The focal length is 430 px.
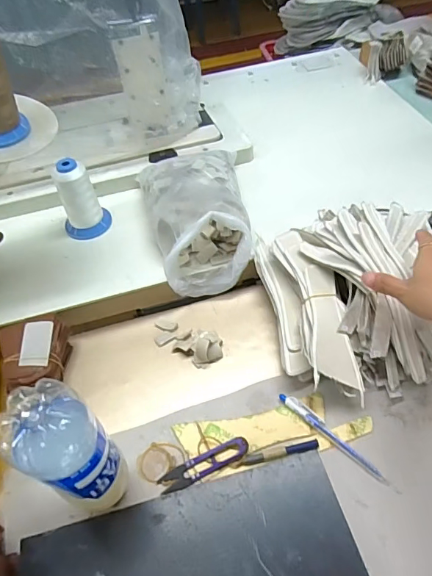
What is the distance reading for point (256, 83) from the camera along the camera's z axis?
897mm

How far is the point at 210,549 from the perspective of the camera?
0.396 m

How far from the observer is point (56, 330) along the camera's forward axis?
0.518 meters

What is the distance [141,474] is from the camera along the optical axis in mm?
459

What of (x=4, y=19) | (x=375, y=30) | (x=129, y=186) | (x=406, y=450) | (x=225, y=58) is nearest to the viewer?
(x=406, y=450)

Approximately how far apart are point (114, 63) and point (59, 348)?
46.4 centimetres

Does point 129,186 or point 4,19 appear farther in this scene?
point 129,186

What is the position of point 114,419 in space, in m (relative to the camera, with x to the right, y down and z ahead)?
(-0.117, 0.152, 0.498)

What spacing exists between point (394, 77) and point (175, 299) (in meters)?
0.703

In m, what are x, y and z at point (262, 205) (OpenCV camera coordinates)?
(0.076, -0.134, 0.700)

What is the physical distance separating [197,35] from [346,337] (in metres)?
2.517

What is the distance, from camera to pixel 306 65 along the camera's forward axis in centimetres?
94.3

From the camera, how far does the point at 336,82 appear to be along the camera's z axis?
876mm

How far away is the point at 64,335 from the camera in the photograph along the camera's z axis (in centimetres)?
52.9

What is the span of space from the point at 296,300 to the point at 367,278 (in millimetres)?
106

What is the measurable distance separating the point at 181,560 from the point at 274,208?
498mm

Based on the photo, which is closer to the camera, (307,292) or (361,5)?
(307,292)

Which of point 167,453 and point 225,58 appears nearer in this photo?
point 167,453

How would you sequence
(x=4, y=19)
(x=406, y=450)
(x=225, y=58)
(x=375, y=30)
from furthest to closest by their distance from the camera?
(x=225, y=58) > (x=375, y=30) > (x=4, y=19) > (x=406, y=450)

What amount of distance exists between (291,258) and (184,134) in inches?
13.81

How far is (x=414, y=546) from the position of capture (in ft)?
1.337

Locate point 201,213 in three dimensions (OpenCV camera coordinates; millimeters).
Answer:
(-18, -95, 548)

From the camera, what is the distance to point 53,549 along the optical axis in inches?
15.88
